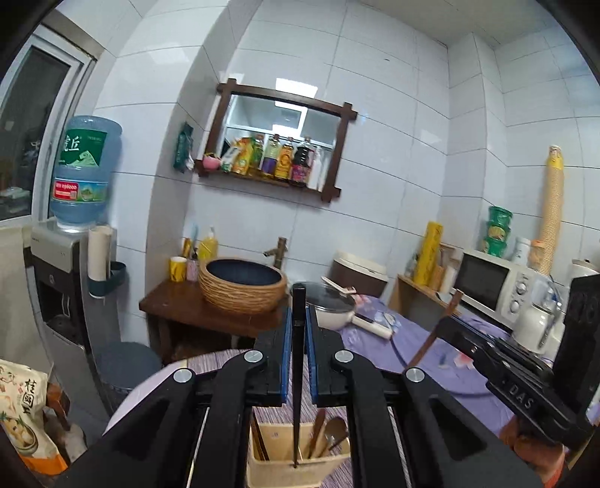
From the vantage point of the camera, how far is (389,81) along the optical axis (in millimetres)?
1082

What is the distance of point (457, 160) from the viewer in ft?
3.67

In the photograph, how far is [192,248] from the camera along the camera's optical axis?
111.2 cm

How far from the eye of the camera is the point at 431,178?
1.25 meters

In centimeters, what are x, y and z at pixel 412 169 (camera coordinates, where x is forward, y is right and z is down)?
(122.2, 69.0, -51.1)

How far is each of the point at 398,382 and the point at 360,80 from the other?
1.51 m

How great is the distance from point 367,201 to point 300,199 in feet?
1.23

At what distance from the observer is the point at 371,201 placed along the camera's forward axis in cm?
123.7

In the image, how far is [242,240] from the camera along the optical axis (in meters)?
1.20

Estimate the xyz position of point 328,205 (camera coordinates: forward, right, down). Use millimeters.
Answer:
(1214, 153, -254)

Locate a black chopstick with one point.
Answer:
[298, 375]

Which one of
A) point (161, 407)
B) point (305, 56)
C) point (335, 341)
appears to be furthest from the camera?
point (305, 56)

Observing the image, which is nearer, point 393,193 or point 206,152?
point 206,152

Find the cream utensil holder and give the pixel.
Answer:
[300,464]

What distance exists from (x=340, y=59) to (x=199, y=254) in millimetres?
1419

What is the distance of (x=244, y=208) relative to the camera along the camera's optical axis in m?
1.16

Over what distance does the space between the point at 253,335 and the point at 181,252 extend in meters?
0.66

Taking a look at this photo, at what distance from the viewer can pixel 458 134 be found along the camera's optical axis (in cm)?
108.7

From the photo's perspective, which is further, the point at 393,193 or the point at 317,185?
the point at 393,193
